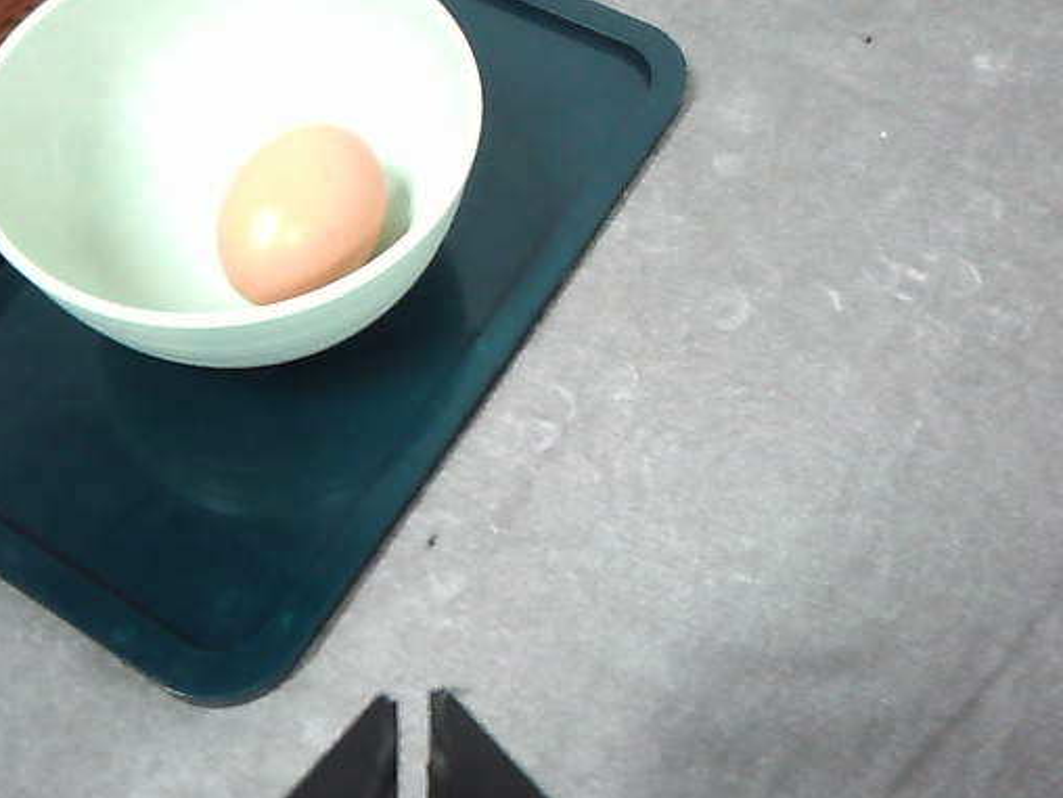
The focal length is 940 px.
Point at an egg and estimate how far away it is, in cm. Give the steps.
Position in the image: (306, 202)
Edge pixels: (218, 253), (381, 171)
Size in the image = sqrt((381 - 218)^2 + (253 - 171)^2) = 182 px
Actual size ≈ 5.1 cm
Distance = focal length * actual size / size in the image = 940 * 5.1 / 182 = 26.3 cm
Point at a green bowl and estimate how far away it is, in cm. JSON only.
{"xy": [116, 114], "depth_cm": 28.7}
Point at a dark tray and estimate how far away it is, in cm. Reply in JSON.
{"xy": [195, 512], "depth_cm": 26.5}
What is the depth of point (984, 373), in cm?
27.8
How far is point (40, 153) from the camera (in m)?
0.267
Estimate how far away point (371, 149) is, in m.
0.274
